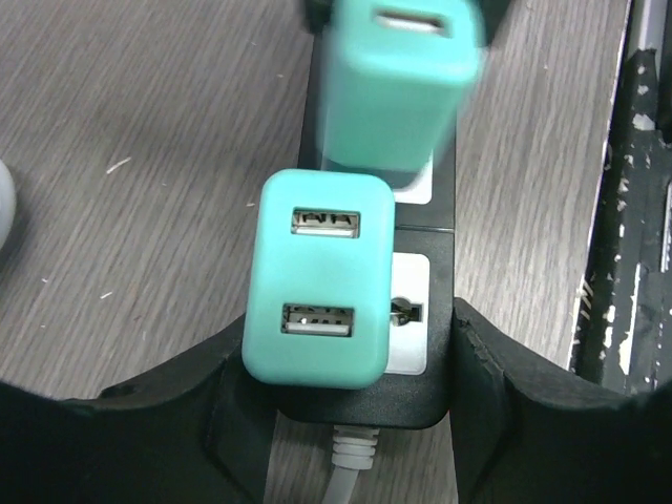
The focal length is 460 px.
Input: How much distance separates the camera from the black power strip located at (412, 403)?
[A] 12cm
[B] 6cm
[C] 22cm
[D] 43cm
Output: A
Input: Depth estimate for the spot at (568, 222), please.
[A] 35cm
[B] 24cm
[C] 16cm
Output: C
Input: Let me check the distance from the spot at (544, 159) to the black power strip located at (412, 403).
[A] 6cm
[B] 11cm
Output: B
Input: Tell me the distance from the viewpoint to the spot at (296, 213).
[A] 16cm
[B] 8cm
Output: B
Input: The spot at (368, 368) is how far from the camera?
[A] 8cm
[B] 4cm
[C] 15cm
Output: A
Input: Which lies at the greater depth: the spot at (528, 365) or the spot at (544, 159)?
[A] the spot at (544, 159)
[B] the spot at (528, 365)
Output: A
